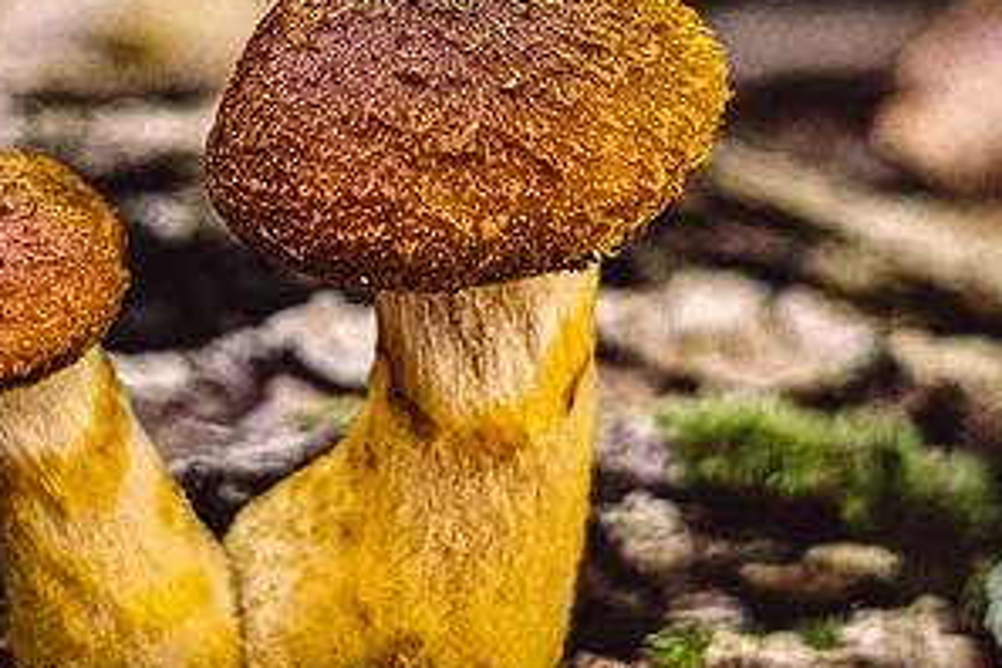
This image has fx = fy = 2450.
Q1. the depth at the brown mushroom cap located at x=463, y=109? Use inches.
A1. 3.7 inches

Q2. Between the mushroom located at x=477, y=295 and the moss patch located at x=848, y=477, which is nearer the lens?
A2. the mushroom

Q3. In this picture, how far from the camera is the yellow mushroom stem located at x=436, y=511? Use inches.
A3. 4.2 inches

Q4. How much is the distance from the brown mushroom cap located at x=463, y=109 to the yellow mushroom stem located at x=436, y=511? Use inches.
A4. 0.9 inches

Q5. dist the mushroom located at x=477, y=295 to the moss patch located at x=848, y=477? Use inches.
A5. 1.4 inches

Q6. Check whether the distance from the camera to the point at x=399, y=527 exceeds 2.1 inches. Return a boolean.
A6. true

